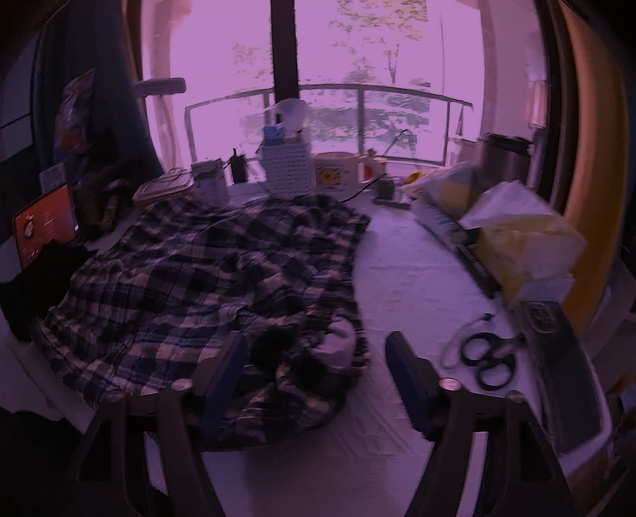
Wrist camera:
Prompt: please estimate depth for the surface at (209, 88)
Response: 156.1 cm

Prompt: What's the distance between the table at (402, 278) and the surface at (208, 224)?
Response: 33.5 cm

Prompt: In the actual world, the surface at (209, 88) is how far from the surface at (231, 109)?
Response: 32.4 cm

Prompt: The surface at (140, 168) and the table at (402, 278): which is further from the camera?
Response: the surface at (140, 168)

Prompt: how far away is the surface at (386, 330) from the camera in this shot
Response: 21.0 cm

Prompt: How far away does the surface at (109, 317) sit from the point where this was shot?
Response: 19.4 cm

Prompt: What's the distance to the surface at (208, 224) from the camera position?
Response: 40.4 cm

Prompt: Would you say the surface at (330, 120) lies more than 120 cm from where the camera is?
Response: yes

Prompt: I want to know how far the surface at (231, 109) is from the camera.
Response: 171.3 cm

